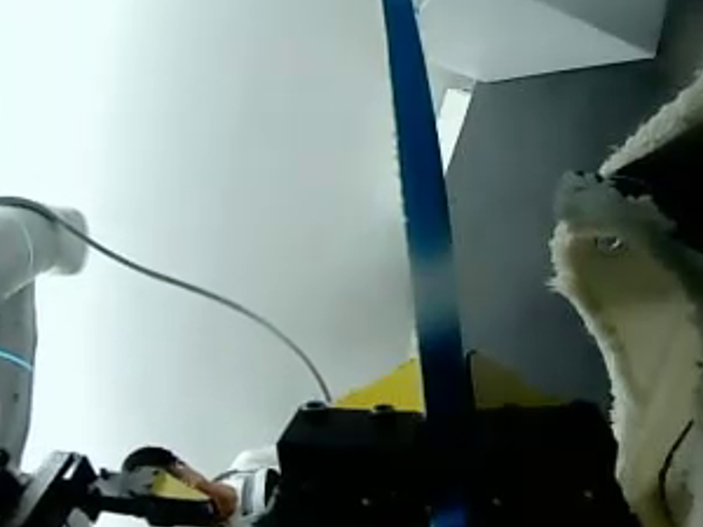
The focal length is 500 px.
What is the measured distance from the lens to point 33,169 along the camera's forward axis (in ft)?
5.029

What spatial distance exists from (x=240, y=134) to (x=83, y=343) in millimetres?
1073

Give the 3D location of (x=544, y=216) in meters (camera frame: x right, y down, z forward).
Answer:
(0.150, -0.035, 0.362)

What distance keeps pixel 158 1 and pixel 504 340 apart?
57.85 inches

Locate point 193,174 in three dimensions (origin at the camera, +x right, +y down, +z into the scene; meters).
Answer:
(-0.518, -0.267, 1.522)

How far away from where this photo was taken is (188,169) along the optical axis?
1.516 metres

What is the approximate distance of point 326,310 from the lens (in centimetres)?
170.3

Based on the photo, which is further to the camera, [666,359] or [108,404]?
[108,404]

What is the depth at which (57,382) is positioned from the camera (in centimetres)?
184.3

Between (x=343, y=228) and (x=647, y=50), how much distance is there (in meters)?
1.365

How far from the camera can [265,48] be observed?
4.507ft

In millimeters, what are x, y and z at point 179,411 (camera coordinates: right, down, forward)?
(-714, 610, 1869)

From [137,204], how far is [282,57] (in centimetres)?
69.4

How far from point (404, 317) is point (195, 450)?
109.9cm

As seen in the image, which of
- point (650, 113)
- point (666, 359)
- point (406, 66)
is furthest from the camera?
point (650, 113)

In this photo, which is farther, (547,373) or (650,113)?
(547,373)

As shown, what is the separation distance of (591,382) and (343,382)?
5.275 ft

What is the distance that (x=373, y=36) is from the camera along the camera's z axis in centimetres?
135.7

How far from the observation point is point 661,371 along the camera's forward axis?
13.5 cm

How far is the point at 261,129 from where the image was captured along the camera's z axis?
4.815ft

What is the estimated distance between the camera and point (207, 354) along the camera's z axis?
1764 millimetres

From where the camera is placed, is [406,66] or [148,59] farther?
[148,59]

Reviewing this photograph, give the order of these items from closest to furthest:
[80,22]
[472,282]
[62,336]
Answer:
[472,282], [80,22], [62,336]
